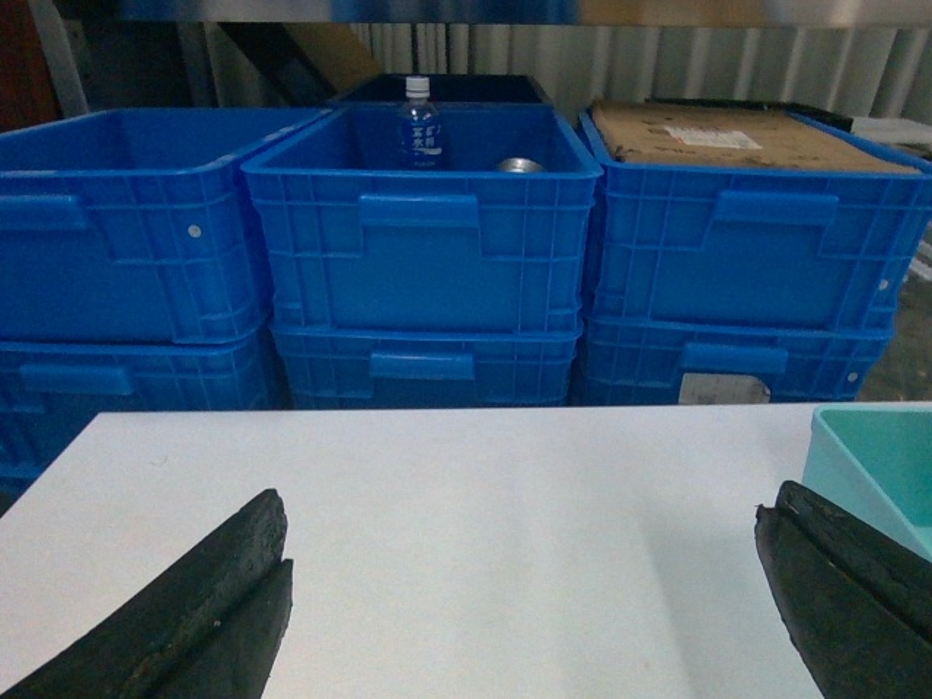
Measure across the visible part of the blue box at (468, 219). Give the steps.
True size ≈ 29.1 cm
Edge pixels: (262, 219), (587, 219)
Size in pixels = 587 - 262 = 325 px
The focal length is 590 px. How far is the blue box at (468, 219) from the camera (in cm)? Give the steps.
Depth = focal length · true size / size in pixels = 590 · 29.1 / 325 = 52.8 cm
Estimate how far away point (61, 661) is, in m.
0.063
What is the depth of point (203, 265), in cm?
51.2
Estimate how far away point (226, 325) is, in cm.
53.8
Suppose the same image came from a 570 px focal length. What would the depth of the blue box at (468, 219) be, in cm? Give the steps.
Depth = focal length · true size / size in pixels = 570 · 29.1 / 325 = 51.0 cm
